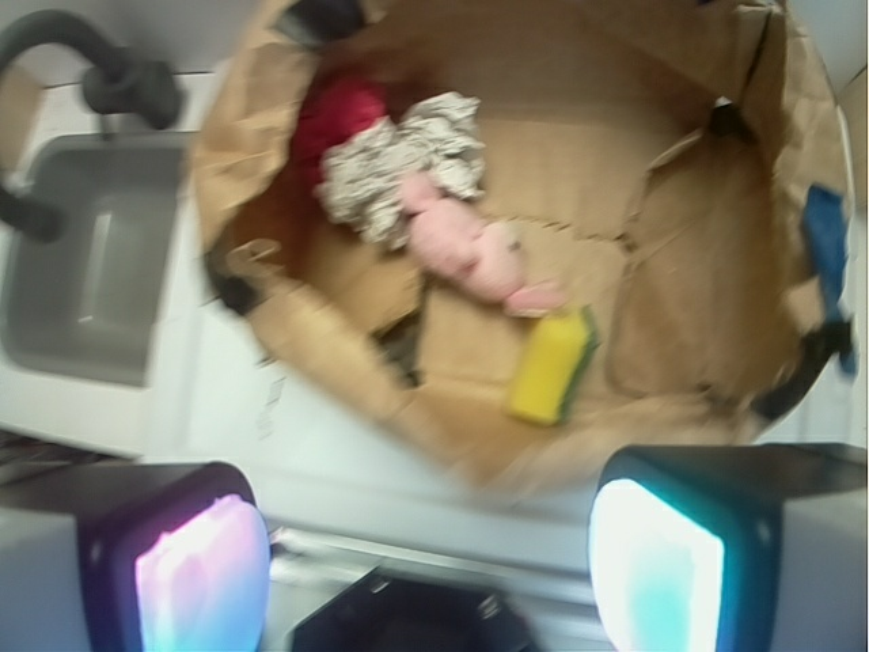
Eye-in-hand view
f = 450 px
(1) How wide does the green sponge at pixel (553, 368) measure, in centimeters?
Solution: 2.8 cm
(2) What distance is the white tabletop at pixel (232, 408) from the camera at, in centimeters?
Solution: 27.4 cm
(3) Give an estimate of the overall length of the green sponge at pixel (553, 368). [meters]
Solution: 0.059 m
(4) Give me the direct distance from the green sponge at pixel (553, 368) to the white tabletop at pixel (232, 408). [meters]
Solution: 0.191 m
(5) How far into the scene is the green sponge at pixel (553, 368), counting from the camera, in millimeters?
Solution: 209 mm
